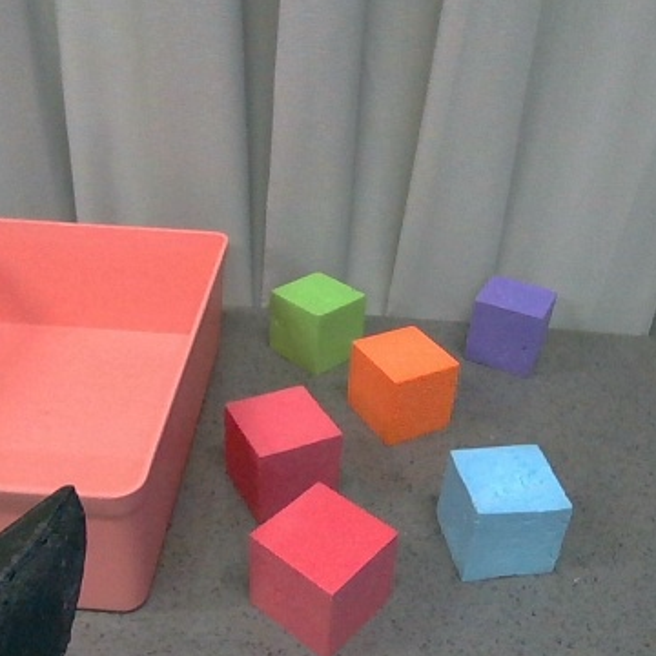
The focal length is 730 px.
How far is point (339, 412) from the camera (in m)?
0.592
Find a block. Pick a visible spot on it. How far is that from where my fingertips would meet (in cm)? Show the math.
Where the fingertips would meet: at (389, 514), depth ≈ 10.2 cm
Block: at (323, 562), depth ≈ 38.3 cm
Ahead = object depth - fingertip depth = 38.3 - 10.2 = 28.1 cm
Right of the fingertips ≈ -0.6 cm
Down from the fingertips ≈ 7.6 cm
Straight-line distance = √(ahead² + right² + down²) = √(28.1² + (-0.6)² + 7.6²) = 29.1 cm
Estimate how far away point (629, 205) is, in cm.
64.7
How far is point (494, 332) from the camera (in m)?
0.646
